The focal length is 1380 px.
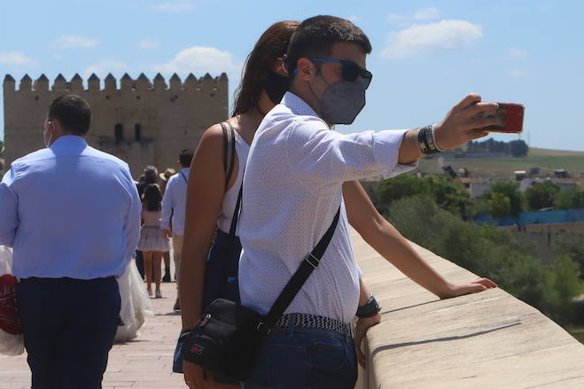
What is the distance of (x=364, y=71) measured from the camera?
3.09 metres

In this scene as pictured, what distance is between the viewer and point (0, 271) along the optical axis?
6379mm

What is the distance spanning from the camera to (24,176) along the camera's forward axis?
18.1ft

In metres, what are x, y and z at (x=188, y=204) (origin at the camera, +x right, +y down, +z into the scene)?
(-0.27, 0.03, 3.56)

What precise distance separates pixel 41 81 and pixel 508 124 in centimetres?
7725

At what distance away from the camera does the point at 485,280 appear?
161 inches

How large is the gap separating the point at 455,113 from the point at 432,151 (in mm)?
87

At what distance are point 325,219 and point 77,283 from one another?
2622mm

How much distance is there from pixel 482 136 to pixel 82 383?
123 inches

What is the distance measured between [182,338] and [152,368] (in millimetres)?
6276

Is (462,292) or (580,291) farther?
(580,291)

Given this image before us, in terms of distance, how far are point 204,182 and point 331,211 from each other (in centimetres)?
58

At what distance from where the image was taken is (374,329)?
3.66 meters

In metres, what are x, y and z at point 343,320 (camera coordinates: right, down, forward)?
(0.11, 0.28, 3.06)

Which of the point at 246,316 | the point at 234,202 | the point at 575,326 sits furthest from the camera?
the point at 575,326

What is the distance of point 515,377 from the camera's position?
2643mm

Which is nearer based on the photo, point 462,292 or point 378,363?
point 378,363

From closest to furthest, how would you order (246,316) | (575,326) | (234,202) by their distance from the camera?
(246,316) < (234,202) < (575,326)

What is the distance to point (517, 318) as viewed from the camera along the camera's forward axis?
333 centimetres

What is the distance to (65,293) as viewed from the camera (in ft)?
17.9

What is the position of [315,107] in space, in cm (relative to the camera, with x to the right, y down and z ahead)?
(5, -19, 308)

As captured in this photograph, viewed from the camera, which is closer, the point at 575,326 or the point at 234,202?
the point at 234,202

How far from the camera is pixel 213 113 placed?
79061mm
